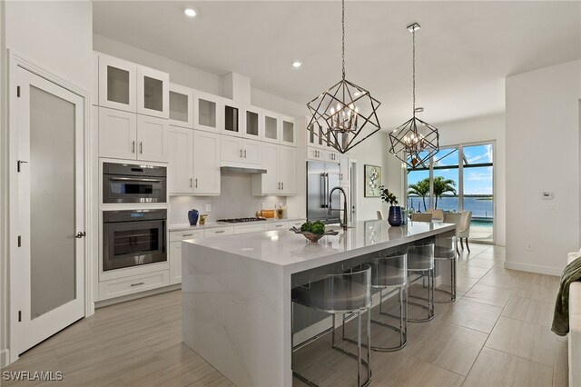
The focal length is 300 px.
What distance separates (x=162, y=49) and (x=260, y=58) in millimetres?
1315

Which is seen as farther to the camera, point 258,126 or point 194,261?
point 258,126

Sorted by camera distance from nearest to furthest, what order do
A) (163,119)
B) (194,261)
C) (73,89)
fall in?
(194,261) → (73,89) → (163,119)

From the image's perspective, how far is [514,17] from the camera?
330 centimetres

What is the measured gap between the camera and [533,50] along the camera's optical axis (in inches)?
160

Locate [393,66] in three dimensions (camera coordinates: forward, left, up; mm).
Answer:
(4539, -1563, 1920)

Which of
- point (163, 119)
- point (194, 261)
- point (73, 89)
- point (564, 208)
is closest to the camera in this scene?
point (194, 261)

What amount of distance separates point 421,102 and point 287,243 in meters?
5.37

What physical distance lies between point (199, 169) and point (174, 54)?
163 centimetres

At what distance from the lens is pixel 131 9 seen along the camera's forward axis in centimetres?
317

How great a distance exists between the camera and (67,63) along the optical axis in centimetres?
283

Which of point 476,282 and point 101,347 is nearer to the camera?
point 101,347

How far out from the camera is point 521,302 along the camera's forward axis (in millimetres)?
3412

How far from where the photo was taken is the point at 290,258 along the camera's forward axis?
5.65 feet

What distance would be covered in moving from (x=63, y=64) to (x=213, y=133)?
190 centimetres

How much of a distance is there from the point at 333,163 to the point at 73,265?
182 inches

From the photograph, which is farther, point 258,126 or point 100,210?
point 258,126

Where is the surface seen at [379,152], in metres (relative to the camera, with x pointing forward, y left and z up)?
(8.84, -2.62, 1.22)

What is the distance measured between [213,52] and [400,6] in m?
2.40

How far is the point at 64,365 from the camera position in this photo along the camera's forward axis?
2148 millimetres

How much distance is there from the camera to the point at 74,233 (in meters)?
2.89

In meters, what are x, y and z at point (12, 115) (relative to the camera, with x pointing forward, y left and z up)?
(2.24, 2.09, 0.58)

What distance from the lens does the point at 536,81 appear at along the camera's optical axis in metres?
4.72
